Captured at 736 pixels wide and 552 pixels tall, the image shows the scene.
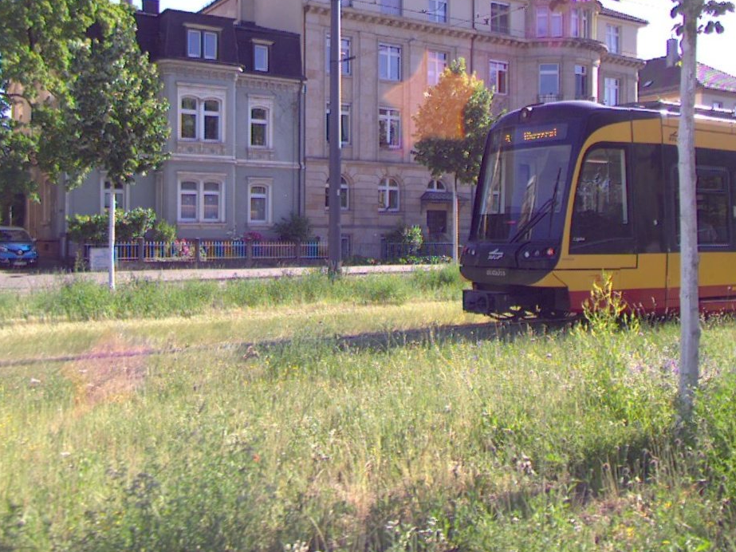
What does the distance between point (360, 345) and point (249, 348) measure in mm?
1371

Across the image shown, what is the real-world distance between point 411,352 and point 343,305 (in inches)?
243

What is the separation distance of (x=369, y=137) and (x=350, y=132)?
4.37 ft

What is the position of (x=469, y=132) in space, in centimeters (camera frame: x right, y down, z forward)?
(157, -216, 1231)

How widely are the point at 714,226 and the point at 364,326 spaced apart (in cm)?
626

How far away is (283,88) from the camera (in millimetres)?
41348

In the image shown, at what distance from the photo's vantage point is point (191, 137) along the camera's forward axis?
37085mm

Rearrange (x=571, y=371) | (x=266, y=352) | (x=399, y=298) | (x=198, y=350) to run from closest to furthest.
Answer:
(x=571, y=371)
(x=266, y=352)
(x=198, y=350)
(x=399, y=298)

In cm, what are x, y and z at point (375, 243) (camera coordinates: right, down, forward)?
(39, -178, 4526)

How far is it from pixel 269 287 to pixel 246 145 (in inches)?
1019

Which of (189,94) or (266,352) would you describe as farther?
(189,94)

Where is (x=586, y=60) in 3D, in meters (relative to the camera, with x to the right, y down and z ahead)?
(14.29, -13.64, 52.00)

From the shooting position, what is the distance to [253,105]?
149 feet

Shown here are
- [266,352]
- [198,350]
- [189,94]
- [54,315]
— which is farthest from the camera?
[189,94]

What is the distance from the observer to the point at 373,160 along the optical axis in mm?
44890

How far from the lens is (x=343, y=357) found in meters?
8.09

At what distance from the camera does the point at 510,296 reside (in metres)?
12.2

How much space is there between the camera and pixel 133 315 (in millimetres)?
12248

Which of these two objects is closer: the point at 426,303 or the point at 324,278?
the point at 426,303

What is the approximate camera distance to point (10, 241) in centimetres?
3142

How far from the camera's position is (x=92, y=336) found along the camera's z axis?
9.85 meters

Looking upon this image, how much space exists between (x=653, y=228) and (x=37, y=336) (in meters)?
9.09
